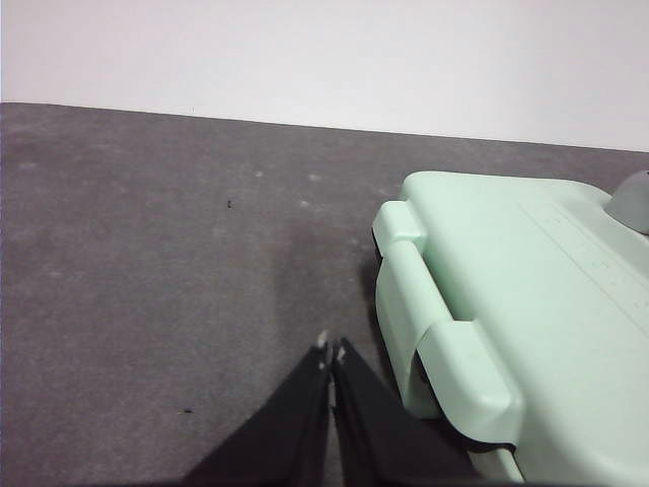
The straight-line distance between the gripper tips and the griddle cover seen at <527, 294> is 13.7 centimetres.
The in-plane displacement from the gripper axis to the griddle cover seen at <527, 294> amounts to 9.3 centimetres right and 3.0 centimetres down.
